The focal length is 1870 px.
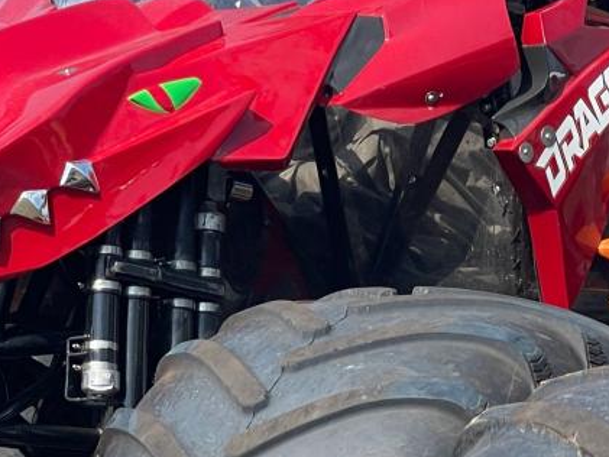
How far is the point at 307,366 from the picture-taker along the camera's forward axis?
3075 mm

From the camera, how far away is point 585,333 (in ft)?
10.8

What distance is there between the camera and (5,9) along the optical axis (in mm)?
5116

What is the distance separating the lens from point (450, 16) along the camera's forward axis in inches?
162

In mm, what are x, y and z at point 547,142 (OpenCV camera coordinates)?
(559, -198, 4284)

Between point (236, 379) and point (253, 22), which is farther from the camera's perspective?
point (253, 22)

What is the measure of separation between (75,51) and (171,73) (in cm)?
26

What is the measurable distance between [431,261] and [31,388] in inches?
41.7

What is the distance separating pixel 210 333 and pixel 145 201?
0.33m

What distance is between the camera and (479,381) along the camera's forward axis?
3.00m

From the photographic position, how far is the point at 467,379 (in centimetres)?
299

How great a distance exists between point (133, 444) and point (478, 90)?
135 cm

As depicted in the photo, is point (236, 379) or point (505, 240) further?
point (505, 240)

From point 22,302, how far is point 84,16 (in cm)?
66

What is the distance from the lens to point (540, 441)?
97.5 inches

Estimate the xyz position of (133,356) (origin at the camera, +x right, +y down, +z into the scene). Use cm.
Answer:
(-35, 26, 387)

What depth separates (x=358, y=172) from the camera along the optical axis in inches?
178

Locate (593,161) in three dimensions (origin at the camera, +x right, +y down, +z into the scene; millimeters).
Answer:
(695, -161, 4472)

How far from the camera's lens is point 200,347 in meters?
3.25

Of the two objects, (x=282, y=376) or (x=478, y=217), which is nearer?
(x=282, y=376)

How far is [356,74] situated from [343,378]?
1.20 meters
